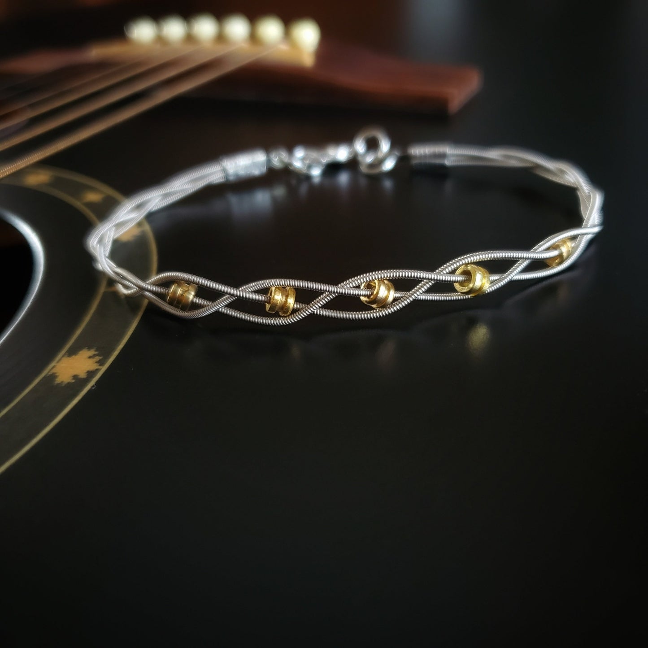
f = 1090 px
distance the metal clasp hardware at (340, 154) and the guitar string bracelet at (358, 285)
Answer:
about 4.2 centimetres
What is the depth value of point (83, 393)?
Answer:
about 13.3 centimetres
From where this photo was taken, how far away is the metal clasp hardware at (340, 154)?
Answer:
about 17.4 centimetres
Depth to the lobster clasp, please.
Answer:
about 17.3 centimetres
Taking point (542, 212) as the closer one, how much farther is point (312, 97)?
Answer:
about 3.4 centimetres
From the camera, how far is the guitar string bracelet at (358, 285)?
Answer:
about 13.8 centimetres
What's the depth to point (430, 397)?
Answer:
about 12.8 centimetres
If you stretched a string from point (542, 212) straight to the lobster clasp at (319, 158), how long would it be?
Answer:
about 3.7 centimetres
